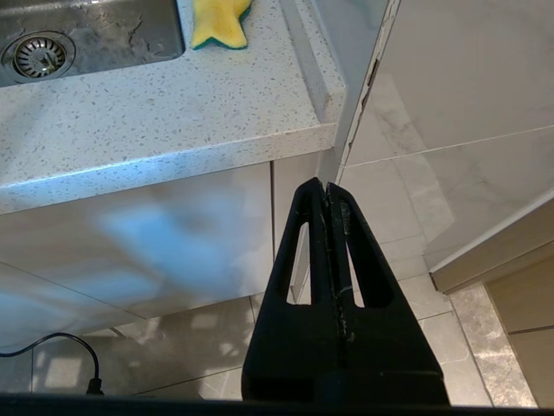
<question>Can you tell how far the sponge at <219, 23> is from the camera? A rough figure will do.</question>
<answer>Maybe 13 inches.</answer>
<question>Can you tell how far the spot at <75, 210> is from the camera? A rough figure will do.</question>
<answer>Maybe 14 inches.</answer>
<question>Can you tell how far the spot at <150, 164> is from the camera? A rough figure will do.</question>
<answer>Maybe 12 inches.</answer>
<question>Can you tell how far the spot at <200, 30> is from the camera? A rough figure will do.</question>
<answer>Maybe 13 inches.</answer>
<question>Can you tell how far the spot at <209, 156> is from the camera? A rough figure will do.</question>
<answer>Maybe 12 inches.</answer>
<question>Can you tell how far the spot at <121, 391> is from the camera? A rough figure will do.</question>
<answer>Maybe 37 inches.</answer>
